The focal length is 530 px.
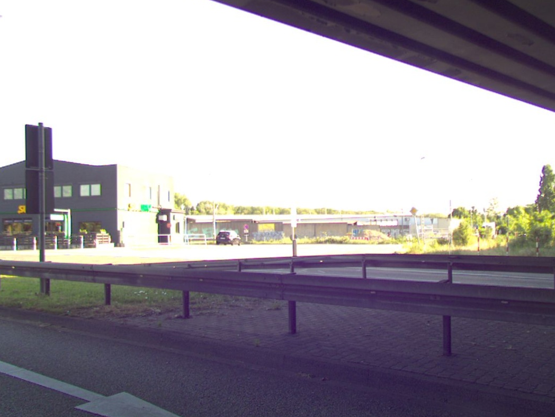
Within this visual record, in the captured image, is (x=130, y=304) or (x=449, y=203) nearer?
(x=130, y=304)

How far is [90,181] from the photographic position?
48.7m

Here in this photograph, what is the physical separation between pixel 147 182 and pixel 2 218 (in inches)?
557

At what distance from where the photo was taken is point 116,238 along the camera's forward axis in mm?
47946

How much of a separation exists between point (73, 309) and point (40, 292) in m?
2.72

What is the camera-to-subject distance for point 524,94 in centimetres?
1441

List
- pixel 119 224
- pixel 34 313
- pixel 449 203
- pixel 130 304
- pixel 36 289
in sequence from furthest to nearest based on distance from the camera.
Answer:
1. pixel 119 224
2. pixel 449 203
3. pixel 36 289
4. pixel 130 304
5. pixel 34 313

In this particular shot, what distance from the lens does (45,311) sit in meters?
8.63

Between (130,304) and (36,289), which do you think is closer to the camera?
(130,304)

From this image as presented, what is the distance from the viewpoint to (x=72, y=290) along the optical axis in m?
12.0

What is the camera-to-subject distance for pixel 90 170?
161 ft

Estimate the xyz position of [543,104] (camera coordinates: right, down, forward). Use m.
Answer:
(7.74, -2.93, 15.37)

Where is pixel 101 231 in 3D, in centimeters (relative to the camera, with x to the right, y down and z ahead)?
(-1521, 197, 4582)

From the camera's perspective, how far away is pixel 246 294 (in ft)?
21.3

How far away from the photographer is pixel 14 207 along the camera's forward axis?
51.8 m

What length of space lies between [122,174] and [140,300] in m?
41.4

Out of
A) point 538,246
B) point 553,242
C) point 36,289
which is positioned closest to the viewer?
point 36,289

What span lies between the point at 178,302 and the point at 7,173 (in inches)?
1948

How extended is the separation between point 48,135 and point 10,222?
150 ft

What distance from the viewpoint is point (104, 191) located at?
158ft

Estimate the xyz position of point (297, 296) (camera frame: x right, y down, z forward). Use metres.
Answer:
(0.23, 0.97, 5.98)

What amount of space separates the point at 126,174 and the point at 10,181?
39.5ft

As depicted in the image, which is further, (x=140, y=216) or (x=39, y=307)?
(x=140, y=216)
